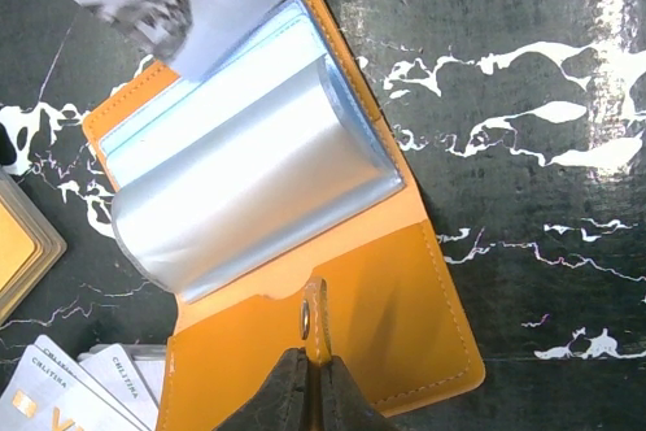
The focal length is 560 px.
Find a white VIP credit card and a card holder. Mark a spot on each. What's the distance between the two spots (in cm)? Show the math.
White VIP credit card: at (188, 20), depth ~ 16.9 cm
Card holder: at (334, 225), depth ~ 19.0 cm
Gap across the image ~ 7.4 cm
Depth gap = 19.0 - 16.9 = 2.1 cm
Distance = sqrt(gap across the image**2 + depth gap**2) = sqrt(7.4**2 + 2.1**2) = 7.7 cm
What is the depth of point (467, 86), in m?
0.182
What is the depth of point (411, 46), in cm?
18.4
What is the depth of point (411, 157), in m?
0.192
